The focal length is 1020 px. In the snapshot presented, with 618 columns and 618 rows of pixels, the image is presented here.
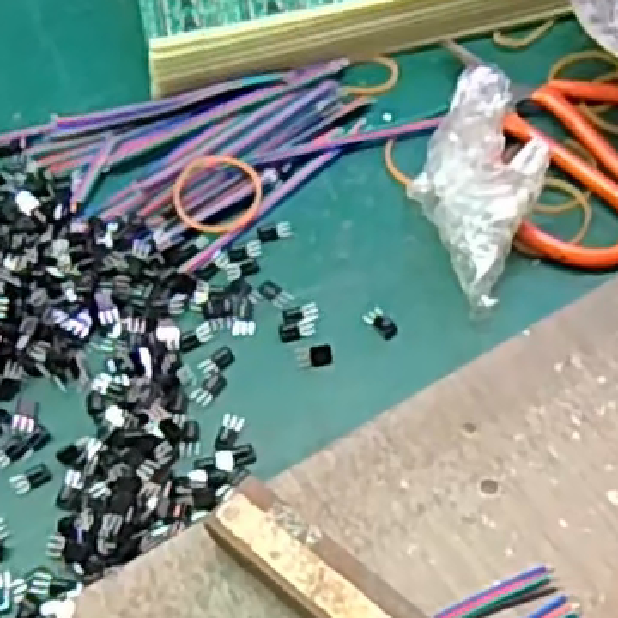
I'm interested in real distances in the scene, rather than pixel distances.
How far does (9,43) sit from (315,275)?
0.19 metres

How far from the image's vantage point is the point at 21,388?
350 millimetres

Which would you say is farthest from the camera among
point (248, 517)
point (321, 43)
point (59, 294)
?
point (321, 43)

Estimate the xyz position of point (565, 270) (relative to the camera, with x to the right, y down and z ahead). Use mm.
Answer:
(89, -13, 349)

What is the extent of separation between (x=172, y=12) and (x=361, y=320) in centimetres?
15.3

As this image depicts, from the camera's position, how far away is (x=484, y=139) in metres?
0.35

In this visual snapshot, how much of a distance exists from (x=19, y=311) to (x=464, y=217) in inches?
6.17

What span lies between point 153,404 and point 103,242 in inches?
2.81

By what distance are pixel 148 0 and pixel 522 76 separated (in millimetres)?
152

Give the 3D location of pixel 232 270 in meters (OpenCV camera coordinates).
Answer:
(-0.027, -0.013, 0.367)

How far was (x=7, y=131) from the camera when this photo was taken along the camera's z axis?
16.56 inches

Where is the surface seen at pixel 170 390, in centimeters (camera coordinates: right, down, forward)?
(-4.5, 2.8, 34.0)

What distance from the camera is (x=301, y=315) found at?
0.35 metres

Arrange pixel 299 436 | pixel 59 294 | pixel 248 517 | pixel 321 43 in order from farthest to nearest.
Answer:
pixel 321 43
pixel 59 294
pixel 299 436
pixel 248 517

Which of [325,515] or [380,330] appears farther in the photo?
[380,330]

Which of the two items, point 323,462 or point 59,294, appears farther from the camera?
point 59,294

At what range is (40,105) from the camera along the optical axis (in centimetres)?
43.0

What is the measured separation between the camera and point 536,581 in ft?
0.92

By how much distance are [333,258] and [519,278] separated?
66mm

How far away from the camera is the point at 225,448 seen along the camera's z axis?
32.7cm

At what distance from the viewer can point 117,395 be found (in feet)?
1.11

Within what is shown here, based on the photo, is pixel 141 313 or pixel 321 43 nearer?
pixel 141 313

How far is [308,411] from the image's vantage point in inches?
13.16
